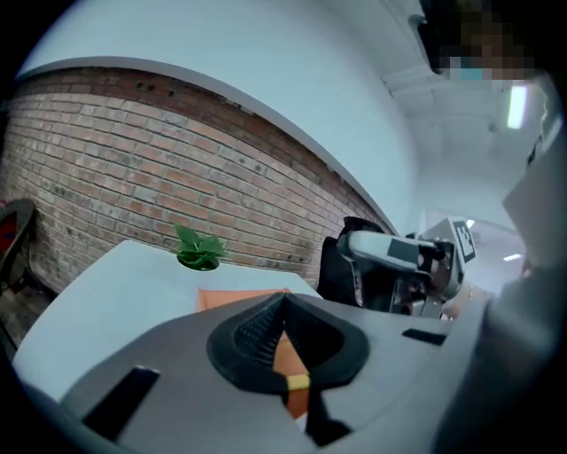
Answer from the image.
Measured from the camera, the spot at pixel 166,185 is 0.46 metres away.
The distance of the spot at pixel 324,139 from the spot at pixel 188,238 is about 0.76 metres.
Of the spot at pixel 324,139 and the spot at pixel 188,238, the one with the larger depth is the spot at pixel 324,139.
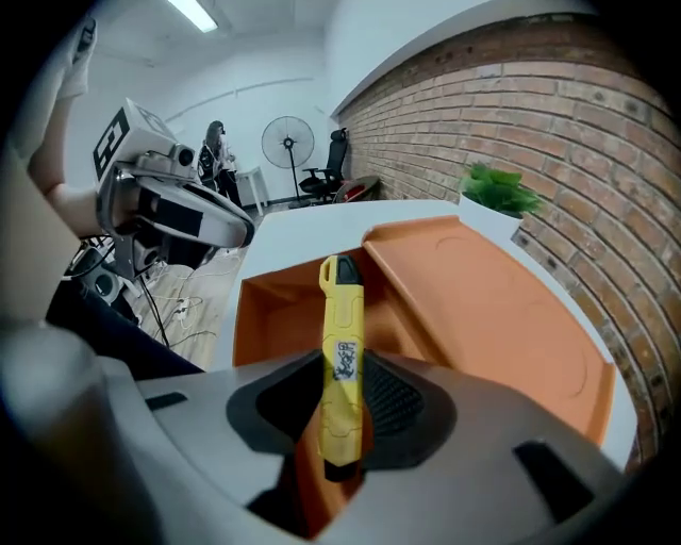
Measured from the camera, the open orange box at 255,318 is 0.14 metres away.
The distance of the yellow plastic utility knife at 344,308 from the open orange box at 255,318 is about 0.10 metres.
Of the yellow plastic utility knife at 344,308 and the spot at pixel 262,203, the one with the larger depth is the spot at pixel 262,203.
